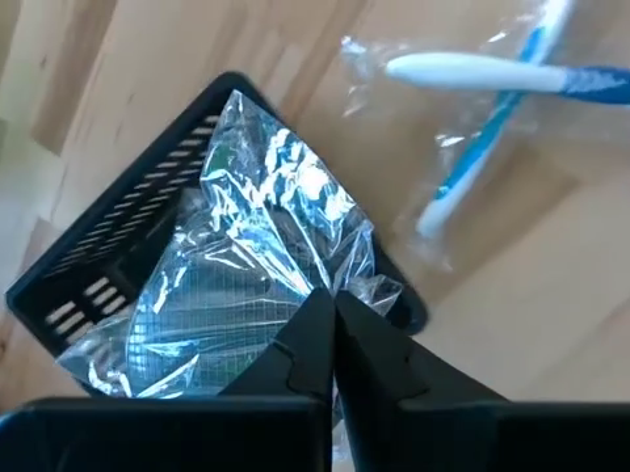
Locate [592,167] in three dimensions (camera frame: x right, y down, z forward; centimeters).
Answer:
(11.5, -2.9, 18.3)

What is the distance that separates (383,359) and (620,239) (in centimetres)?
17.2

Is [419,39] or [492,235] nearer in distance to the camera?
[419,39]

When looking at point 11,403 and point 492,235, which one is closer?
point 492,235

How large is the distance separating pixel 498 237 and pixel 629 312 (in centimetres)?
6.9

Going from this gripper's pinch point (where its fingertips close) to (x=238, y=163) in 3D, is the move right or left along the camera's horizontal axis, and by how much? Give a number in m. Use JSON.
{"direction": "left", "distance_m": 0.030}

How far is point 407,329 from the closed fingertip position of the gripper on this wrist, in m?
0.067

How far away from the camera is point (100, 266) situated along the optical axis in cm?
21.3

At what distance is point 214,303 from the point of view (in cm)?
14.3

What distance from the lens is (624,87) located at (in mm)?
156

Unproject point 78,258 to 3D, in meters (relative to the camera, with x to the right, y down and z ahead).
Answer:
(-0.111, 0.011, 0.192)

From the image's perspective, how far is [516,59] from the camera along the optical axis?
0.172 metres

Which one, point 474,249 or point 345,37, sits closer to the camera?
point 345,37

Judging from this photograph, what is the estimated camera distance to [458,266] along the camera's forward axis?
0.671 feet

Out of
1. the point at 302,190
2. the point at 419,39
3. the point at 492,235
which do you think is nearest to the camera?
the point at 302,190

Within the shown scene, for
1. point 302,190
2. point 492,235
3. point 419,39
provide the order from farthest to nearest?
point 492,235 → point 419,39 → point 302,190

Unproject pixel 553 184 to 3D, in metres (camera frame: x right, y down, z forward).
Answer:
(0.101, -0.022, 0.187)

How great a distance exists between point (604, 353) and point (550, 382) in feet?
0.091

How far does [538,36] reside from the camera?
6.49 inches

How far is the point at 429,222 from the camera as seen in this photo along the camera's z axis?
0.198m

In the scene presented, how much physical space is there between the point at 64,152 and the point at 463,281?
213mm

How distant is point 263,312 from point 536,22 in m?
0.151

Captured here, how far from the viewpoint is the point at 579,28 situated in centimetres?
16.8

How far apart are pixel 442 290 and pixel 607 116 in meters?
0.098

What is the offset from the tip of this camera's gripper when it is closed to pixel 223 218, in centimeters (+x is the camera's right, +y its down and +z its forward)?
(-3.5, -2.6, 3.6)

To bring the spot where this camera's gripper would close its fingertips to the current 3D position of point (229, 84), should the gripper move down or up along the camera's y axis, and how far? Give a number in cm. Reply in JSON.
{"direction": "up", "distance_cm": 7.2}

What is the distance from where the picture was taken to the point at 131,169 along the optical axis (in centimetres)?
15.9
